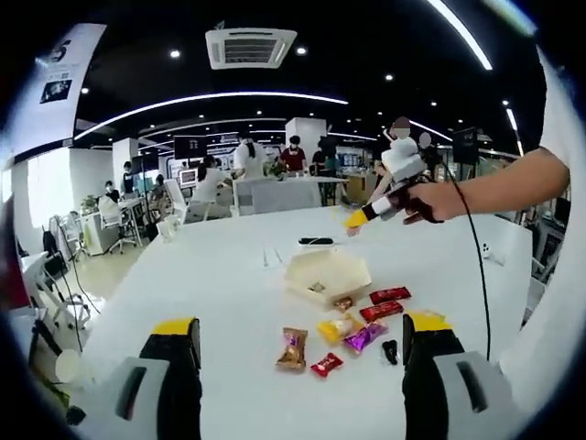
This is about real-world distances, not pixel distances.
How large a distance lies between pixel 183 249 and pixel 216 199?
1.974 metres

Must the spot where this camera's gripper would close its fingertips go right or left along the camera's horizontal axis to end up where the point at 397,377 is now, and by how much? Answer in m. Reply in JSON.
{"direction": "right", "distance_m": 0.150}

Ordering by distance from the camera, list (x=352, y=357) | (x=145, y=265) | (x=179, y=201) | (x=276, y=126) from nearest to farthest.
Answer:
(x=352, y=357) → (x=145, y=265) → (x=179, y=201) → (x=276, y=126)

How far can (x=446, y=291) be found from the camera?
1.186 feet

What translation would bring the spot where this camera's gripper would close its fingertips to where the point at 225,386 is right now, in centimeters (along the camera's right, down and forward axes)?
(-10.2, 17.8, 7.0)

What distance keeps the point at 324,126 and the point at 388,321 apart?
21.168 ft

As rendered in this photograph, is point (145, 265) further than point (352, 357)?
Yes

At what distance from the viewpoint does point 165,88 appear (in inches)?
89.65

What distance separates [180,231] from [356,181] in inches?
178.21

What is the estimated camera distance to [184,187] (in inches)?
99.21

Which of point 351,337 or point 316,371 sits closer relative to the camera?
point 316,371

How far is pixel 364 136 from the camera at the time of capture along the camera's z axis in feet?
19.097

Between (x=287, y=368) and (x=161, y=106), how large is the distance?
5.383m

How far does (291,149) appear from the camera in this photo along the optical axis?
4.137 metres

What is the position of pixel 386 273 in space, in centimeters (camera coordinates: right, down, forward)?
(24.0, 12.4, 47.5)

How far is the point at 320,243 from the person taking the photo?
0.667 meters

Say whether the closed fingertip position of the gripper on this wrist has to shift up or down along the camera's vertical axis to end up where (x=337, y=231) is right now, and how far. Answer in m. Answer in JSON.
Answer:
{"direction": "up", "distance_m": 0.034}

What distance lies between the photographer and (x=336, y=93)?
371.7 cm

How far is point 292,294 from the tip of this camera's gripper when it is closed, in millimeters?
311

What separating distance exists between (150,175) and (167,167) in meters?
3.062

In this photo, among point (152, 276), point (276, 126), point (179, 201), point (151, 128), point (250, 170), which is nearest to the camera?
point (152, 276)

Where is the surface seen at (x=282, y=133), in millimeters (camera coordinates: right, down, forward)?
(-547, -3286, 6192)

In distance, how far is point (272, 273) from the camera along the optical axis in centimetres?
50.3

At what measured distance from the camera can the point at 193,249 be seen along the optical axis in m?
0.647

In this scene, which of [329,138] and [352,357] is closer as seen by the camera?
[352,357]

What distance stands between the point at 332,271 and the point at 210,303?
1.034ft

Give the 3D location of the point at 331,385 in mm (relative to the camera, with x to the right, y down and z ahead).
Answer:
(47, 221, 202)
